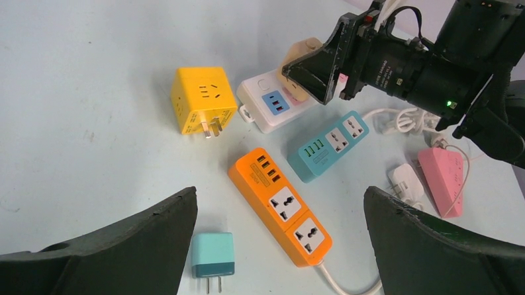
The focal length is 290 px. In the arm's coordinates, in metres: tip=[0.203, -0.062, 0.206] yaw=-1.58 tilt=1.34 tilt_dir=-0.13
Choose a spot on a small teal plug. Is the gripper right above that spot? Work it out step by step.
Small teal plug: pixel (211, 244)
Spot straight below the gripper: (204, 244)
Gap right in the picture ~ 0.008 m
Gap up in the picture ~ 0.001 m
Picture right, in the arm's axes = (cos(yaw), sin(yaw)) = (cos(-1.58), sin(-1.58)) = (-0.009, -1.000)
Picture up, in the arm's axes = (-sin(yaw), cos(yaw)) = (1.000, -0.009)
Move = gap right * picture right + gap up * picture up = 0.008 * (-0.009, -1.000) + 0.001 * (1.000, -0.009) = (0.001, -0.008) m
Goal = tip + move = (0.203, -0.062) + (0.001, -0.008) = (0.204, -0.070) m
Length of the move = sqrt(0.001**2 + (-0.008)**2) = 0.008 m
Lined up (within 0.02 m)? 0.008 < 0.02, so yes
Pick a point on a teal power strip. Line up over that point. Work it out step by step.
Teal power strip: pixel (316, 155)
Spot straight below the gripper: (204, 244)
Gap right in the picture ~ 0.144 m
Gap up in the picture ~ 0.132 m
Picture right, in the arm's axes = (cos(yaw), sin(yaw)) = (cos(-1.58), sin(-1.58)) = (-0.009, -1.000)
Picture up, in the arm's axes = (-sin(yaw), cos(yaw)) = (1.000, -0.009)
Move = gap right * picture right + gap up * picture up = 0.144 * (-0.009, -1.000) + 0.132 * (1.000, -0.009) = (0.131, -0.145) m
Goal = tip + move = (0.203, -0.062) + (0.131, -0.145) = (0.334, -0.207) m
Length of the move = sqrt(0.131**2 + (-0.145)**2) = 0.195 m
Lined up already (within 0.02 m)? 0.195 >= 0.02, so no
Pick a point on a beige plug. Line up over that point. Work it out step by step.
Beige plug: pixel (304, 46)
Spot straight below the gripper: (204, 244)
Gap right in the picture ~ 0.082 m
Gap up in the picture ~ 0.239 m
Picture right, in the arm's axes = (cos(yaw), sin(yaw)) = (cos(-1.58), sin(-1.58)) = (-0.009, -1.000)
Picture up, in the arm's axes = (-sin(yaw), cos(yaw)) = (1.000, -0.009)
Move = gap right * picture right + gap up * picture up = 0.082 * (-0.009, -1.000) + 0.239 * (1.000, -0.009) = (0.238, -0.084) m
Goal = tip + move = (0.203, -0.062) + (0.238, -0.084) = (0.441, -0.146) m
Length of the move = sqrt(0.238**2 + (-0.084)**2) = 0.252 m
Lined up already (within 0.02 m)? 0.252 >= 0.02, so no
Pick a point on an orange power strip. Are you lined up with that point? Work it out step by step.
Orange power strip: pixel (300, 235)
Spot straight below the gripper: (204, 244)
Gap right in the picture ~ 0.115 m
Gap up in the picture ~ 0.019 m
Picture right, in the arm's axes = (cos(yaw), sin(yaw)) = (cos(-1.58), sin(-1.58)) = (-0.009, -1.000)
Picture up, in the arm's axes = (-sin(yaw), cos(yaw)) = (1.000, -0.009)
Move = gap right * picture right + gap up * picture up = 0.115 * (-0.009, -1.000) + 0.019 * (1.000, -0.009) = (0.018, -0.115) m
Goal = tip + move = (0.203, -0.062) + (0.018, -0.115) = (0.221, -0.177) m
Length of the move = sqrt(0.018**2 + (-0.115)**2) = 0.116 m
Lined up (within 0.02 m)? 0.116 >= 0.02, so no
